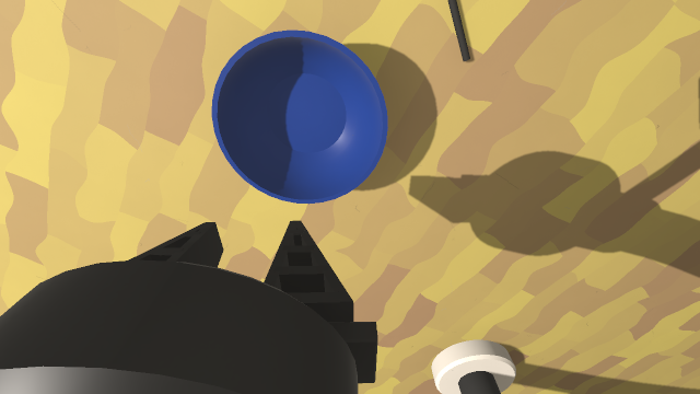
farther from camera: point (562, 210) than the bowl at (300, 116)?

Yes.

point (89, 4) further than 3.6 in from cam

Yes.

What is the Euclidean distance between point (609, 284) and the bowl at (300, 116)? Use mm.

329

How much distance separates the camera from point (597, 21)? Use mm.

177

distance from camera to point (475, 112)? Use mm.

202

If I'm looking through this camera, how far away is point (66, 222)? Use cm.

24.1

